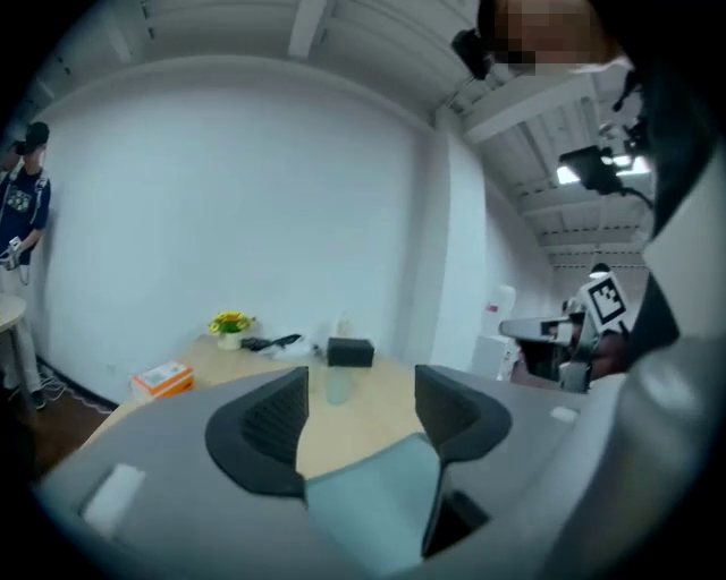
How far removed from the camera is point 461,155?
1168mm

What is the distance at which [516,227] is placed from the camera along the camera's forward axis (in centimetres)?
216.2

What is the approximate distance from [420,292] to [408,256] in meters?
0.28

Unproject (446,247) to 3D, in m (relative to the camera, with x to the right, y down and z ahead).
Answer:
(0.572, -0.271, 1.089)

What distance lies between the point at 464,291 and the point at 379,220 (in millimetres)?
824

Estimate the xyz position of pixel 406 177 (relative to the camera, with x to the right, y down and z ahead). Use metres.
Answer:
(0.343, -0.868, 1.190)

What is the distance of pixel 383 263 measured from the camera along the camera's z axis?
1.14 metres

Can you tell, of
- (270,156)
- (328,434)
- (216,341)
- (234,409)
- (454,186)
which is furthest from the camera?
(454,186)

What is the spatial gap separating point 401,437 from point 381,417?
9.0 centimetres

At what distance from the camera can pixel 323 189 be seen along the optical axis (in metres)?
0.93

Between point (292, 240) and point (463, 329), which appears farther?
point (463, 329)

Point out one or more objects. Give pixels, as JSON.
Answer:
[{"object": "tray", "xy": [374, 499]}]

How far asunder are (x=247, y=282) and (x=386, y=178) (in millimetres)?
1133

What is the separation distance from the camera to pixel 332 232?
97.8 centimetres

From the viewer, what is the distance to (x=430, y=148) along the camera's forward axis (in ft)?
4.20

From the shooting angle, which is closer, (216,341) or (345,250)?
(216,341)

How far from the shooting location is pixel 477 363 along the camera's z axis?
136.0 centimetres

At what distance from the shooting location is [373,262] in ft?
3.63
